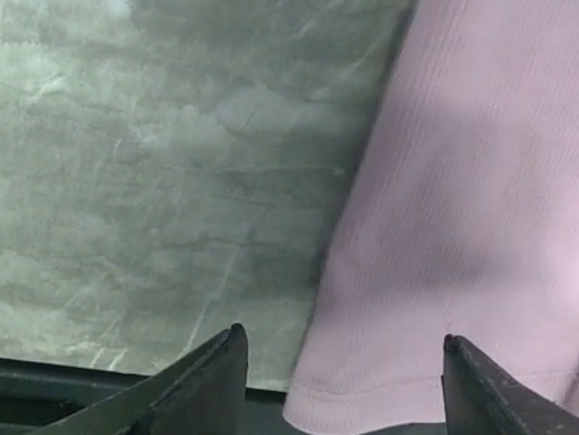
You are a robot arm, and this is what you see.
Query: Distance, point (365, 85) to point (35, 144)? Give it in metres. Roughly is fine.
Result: ~0.07 metres
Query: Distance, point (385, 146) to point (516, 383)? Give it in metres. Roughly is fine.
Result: ~0.07 metres
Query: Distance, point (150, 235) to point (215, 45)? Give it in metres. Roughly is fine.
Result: ~0.05 metres
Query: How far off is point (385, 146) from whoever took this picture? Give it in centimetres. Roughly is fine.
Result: ~15 centimetres
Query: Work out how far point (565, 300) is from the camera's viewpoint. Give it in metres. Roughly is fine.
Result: ~0.19 metres
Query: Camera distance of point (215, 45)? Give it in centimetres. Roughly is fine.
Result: ~13 centimetres
